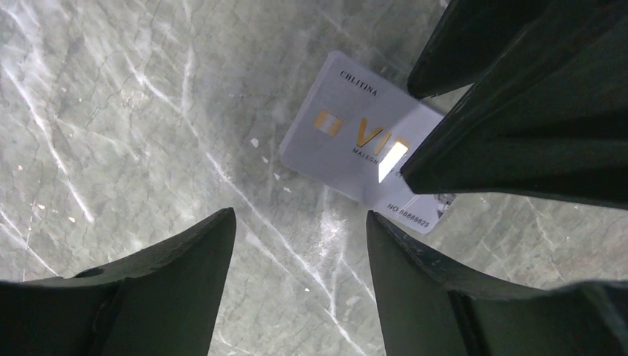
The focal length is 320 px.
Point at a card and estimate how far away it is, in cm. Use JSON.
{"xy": [363, 124], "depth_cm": 15.1}
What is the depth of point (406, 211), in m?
0.172
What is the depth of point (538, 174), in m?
0.092
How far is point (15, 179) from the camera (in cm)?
16.3
